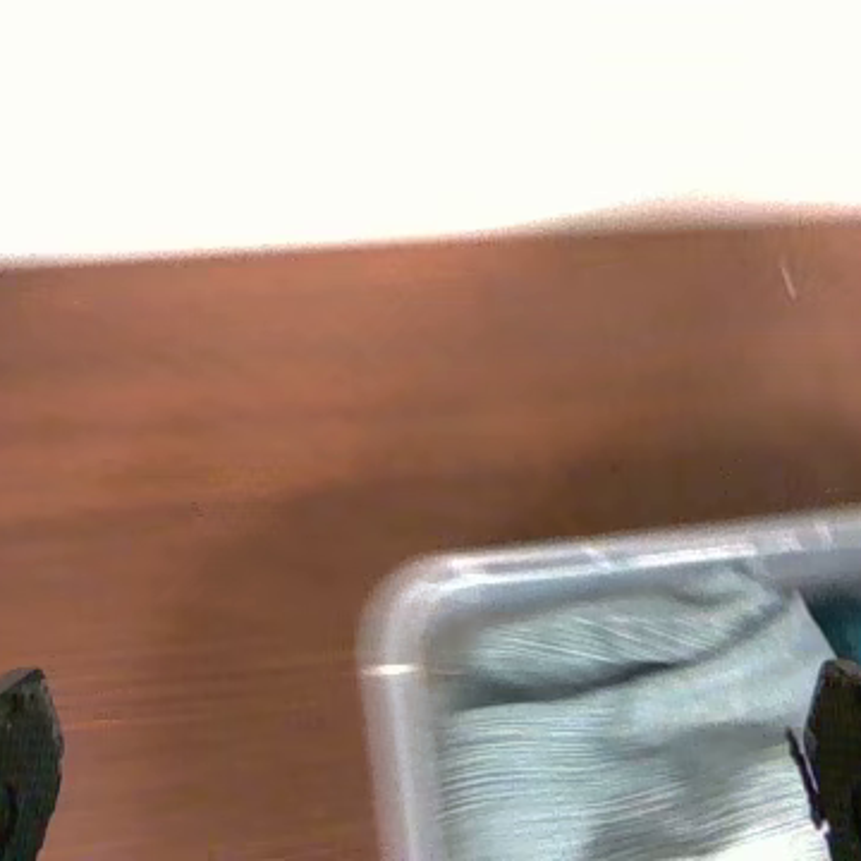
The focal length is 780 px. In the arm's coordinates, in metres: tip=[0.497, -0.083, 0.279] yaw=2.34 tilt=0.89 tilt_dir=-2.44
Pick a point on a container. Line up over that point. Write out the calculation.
Container: at (850, 551)
Going straight down, the gripper lands at: (392, 757)
Error right in the picture ≈ 0.164 m
Error up in the picture ≈ 0.071 m
Picture right, in the arm's axes = (cos(yaw), sin(yaw)) = (cos(2.34), sin(2.34)) = (-0.696, 0.718)
Picture up, in the arm's axes = (-sin(yaw), cos(yaw)) = (-0.718, -0.696)
Move = error right × picture right + error up × picture up = 0.164 × (-0.696, 0.718) + 0.071 × (-0.718, -0.696) = (-0.165, 0.068) m
Goal = tip + move = (0.497, -0.083) + (-0.165, 0.068) = (0.332, -0.015) m
Length of the move = √((-0.165)² + 0.068²) = 0.178 m
Lined up already (within 0.02 m)? 0.178 ≥ 0.02, so no
